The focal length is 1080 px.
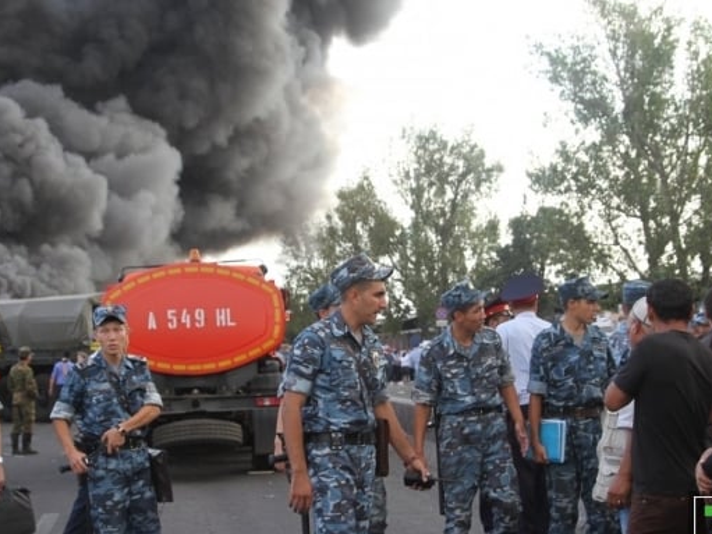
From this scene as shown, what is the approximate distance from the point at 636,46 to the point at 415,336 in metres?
15.9

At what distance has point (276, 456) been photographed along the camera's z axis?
5586 mm

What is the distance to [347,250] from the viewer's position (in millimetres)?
42310

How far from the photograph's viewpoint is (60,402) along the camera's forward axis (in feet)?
18.9

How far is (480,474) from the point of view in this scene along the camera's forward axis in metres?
5.76

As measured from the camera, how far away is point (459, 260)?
41.6 metres

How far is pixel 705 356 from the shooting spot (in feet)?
13.8

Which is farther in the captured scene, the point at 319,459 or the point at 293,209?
the point at 293,209

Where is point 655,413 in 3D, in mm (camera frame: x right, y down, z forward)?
(1146, 560, 4125)

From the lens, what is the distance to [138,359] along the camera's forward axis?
19.8 ft

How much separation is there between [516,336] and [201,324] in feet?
17.7

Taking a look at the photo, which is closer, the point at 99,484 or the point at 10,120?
the point at 99,484

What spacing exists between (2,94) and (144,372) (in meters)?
34.6

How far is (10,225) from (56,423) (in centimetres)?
3287

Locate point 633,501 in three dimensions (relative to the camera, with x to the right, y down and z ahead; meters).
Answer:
(1.08, 0.91, 4.18)

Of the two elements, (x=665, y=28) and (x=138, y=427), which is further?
(x=665, y=28)

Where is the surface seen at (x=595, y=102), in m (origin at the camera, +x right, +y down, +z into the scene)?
(6.92, -4.75, 31.33)

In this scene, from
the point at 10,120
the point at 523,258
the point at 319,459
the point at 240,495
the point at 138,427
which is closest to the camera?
the point at 319,459

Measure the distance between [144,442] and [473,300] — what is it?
1930mm

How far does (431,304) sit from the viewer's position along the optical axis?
41051mm

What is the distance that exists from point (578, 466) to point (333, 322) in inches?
72.2

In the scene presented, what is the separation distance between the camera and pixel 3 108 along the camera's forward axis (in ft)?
119

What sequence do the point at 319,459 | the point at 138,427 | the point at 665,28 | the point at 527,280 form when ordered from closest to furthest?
the point at 319,459 → the point at 138,427 → the point at 527,280 → the point at 665,28
